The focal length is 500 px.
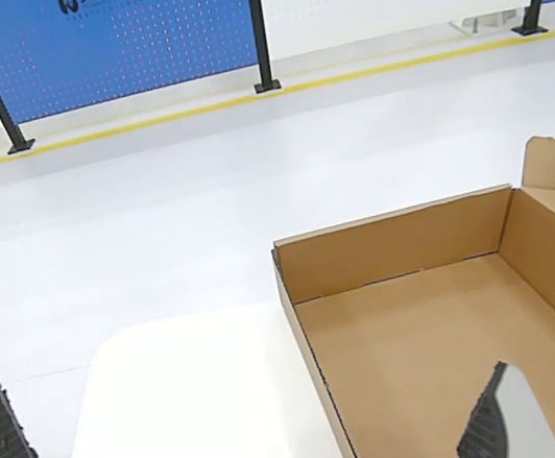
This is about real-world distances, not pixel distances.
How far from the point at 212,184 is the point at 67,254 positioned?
62.1 cm

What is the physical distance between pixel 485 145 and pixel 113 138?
1.661 metres

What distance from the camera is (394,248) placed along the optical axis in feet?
1.433

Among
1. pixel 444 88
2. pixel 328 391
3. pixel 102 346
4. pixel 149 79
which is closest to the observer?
pixel 328 391

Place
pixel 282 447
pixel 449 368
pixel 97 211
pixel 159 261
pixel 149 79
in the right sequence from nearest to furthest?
pixel 282 447 < pixel 449 368 < pixel 159 261 < pixel 97 211 < pixel 149 79

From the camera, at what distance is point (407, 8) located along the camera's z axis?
275.9cm

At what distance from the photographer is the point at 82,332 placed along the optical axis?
1.425 metres

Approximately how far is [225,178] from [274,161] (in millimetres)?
215

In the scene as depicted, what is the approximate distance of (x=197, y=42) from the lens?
268.6cm

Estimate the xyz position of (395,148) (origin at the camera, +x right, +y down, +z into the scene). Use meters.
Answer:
(0.448, -0.297, 2.057)

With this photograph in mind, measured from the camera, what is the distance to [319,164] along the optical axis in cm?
203.3

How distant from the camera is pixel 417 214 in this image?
43.0cm

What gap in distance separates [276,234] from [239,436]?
1.371 meters

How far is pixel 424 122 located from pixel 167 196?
3.542 ft

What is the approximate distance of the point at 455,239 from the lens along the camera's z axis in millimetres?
452

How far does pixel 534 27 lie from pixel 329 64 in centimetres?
105.5

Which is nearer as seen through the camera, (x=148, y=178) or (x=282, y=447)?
(x=282, y=447)

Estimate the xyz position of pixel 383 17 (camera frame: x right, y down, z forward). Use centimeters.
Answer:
(51.5, -103.0, 276.6)

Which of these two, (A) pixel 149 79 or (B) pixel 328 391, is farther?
(A) pixel 149 79

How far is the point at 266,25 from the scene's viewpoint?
269.0 centimetres

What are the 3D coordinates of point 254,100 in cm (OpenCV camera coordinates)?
(-12.1, -62.1, 263.4)

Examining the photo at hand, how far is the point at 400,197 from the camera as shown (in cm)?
178.6
